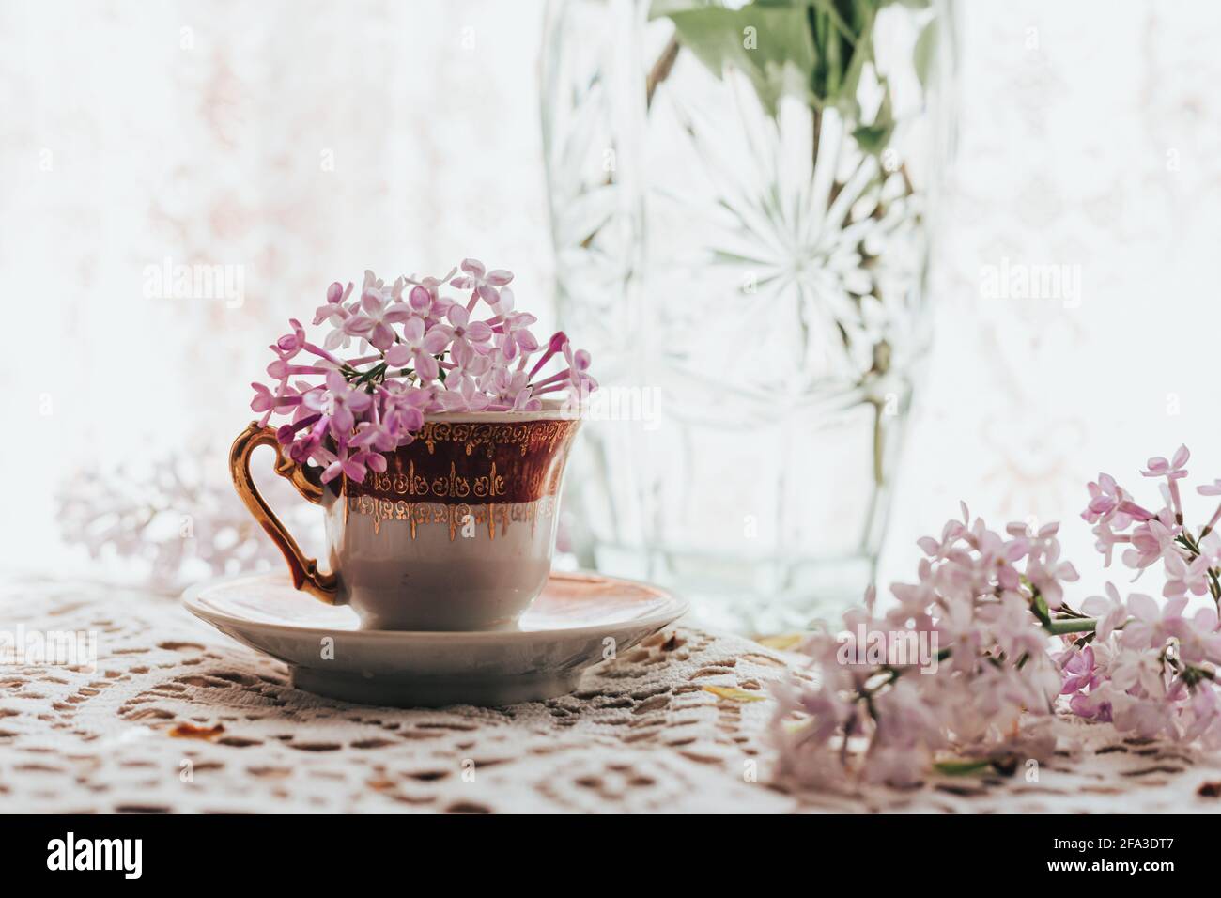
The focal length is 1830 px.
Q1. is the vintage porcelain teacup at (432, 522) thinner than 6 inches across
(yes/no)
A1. yes

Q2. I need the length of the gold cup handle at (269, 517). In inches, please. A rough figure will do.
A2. 2 inches

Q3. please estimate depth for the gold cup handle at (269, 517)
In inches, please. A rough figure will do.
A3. 17 inches

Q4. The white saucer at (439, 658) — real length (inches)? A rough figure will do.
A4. 4 inches

